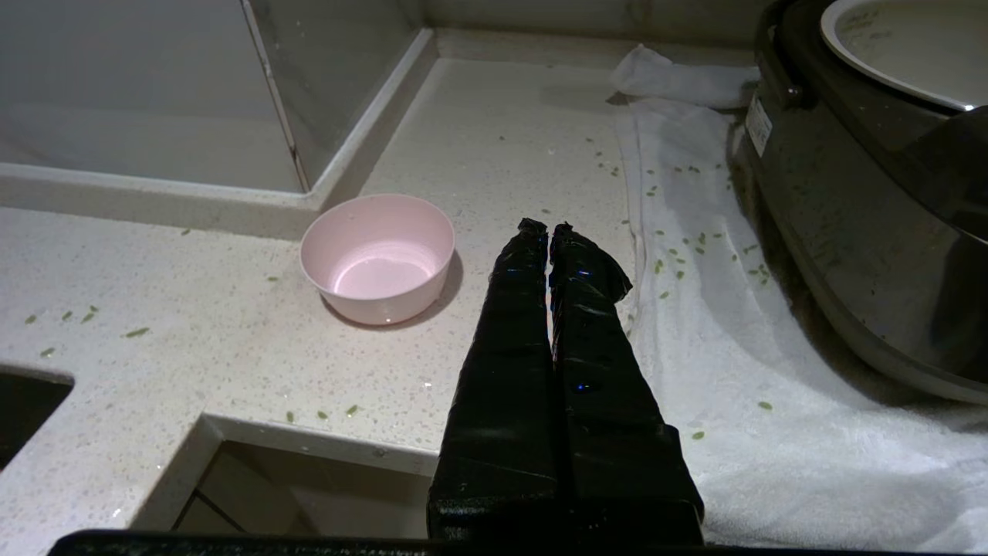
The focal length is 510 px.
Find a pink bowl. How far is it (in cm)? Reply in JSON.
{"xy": [379, 244], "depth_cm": 44.1}
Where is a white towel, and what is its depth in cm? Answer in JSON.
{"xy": [838, 460], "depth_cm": 31.7}
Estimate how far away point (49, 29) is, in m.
0.36
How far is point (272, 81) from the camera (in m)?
0.36
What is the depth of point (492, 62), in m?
0.72
